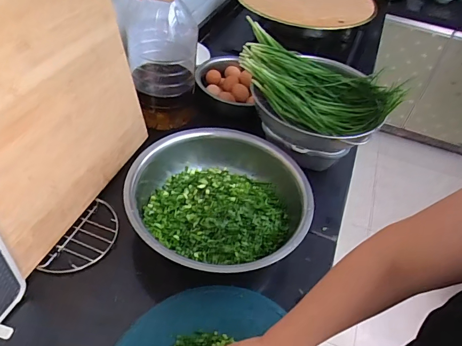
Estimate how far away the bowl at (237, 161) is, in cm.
74.7
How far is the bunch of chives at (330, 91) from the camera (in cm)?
88.1
